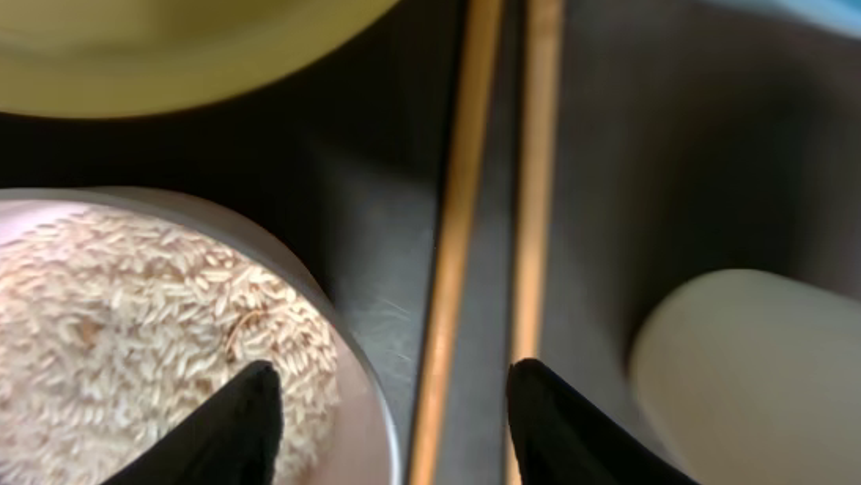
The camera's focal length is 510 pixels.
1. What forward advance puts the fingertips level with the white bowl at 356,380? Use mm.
29mm
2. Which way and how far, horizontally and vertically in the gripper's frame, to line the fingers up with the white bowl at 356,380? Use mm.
left 8mm and down 27mm
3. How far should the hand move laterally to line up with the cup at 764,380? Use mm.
right 84mm
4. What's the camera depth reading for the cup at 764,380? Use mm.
112mm
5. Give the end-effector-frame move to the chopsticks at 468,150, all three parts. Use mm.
right 21mm, up 28mm and forward 52mm
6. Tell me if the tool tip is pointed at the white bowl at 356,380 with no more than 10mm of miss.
no
